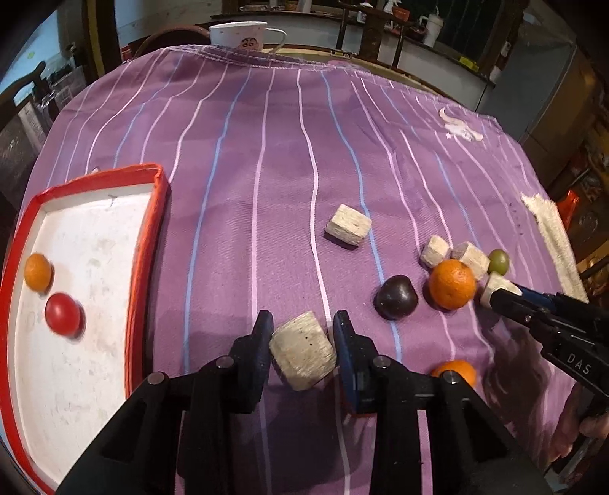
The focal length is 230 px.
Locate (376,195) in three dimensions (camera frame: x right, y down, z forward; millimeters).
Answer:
(63, -53, 192)

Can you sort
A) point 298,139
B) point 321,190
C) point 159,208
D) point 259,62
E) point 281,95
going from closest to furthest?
point 159,208 < point 321,190 < point 298,139 < point 281,95 < point 259,62

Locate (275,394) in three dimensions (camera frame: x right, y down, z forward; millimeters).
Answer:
(-16, 78, 115)

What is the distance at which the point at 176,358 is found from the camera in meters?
0.114

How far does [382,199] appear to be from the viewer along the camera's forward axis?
0.191 meters

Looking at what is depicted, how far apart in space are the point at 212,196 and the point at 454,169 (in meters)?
0.288

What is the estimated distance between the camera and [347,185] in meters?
0.191

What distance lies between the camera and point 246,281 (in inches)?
5.66

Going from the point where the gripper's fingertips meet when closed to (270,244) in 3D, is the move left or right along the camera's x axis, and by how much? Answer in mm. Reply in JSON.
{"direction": "left", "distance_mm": 22}

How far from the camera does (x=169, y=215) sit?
0.519ft

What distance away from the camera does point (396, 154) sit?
8.71 inches

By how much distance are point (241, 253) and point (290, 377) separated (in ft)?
0.283

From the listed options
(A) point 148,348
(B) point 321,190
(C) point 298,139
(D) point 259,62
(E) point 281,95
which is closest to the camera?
(A) point 148,348

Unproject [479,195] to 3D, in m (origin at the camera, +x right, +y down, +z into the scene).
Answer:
(0.223, -0.077, 0.227)

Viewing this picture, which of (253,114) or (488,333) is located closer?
(488,333)

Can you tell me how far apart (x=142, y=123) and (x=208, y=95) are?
0.363ft

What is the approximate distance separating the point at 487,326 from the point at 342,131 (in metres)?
0.247

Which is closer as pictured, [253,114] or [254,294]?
[254,294]

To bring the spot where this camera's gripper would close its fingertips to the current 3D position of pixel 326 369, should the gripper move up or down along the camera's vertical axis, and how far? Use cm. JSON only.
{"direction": "down", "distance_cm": 1.9}

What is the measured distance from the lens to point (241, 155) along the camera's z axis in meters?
0.189

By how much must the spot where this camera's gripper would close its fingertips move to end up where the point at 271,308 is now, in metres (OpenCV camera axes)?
(-0.019, -0.003, 0.008)

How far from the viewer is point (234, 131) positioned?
0.212 m

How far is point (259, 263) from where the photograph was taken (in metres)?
0.150

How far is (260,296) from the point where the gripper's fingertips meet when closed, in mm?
30

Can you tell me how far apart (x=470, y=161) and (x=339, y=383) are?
13.21 inches

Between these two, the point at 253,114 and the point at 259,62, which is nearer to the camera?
the point at 253,114

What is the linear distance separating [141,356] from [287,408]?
0.089 meters
